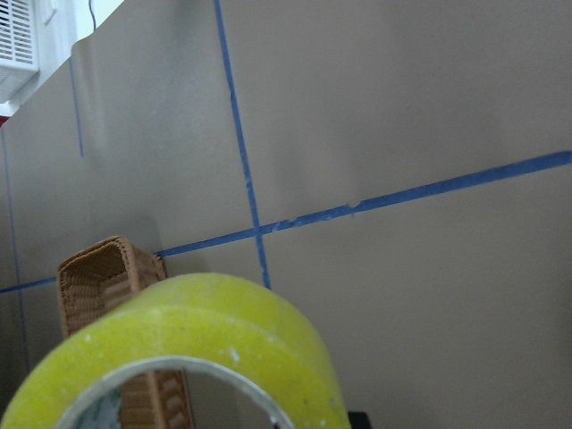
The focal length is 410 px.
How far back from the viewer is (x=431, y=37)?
347mm

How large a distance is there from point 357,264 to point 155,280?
310mm

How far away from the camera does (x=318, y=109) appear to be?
422 millimetres

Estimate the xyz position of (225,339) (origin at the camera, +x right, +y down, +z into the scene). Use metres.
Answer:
(-0.016, 0.033, 0.109)

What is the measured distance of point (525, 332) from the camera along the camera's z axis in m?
0.308

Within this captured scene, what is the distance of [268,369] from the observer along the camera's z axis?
4.28 inches

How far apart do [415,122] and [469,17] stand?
0.090 m

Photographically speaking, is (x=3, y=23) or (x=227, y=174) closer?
(x=227, y=174)

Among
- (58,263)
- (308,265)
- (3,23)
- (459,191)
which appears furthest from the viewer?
(3,23)

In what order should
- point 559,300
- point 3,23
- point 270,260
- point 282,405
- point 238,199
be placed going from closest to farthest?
point 282,405 → point 559,300 → point 270,260 → point 238,199 → point 3,23

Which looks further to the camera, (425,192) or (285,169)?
(285,169)

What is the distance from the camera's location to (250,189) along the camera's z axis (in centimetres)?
48.6

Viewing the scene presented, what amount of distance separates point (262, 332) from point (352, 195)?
30.1 centimetres

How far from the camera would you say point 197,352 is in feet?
0.357

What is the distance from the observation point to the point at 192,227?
1.825ft

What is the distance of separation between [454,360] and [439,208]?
12.6 centimetres

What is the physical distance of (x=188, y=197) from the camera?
56.1cm

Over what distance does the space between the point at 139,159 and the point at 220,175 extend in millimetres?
186

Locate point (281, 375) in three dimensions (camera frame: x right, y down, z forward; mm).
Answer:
(-1, 43, 109)

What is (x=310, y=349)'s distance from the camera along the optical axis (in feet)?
0.394

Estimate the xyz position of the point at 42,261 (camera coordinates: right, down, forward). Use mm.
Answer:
(-528, 104, 890)

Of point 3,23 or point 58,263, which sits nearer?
point 58,263

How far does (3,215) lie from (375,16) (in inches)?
41.77
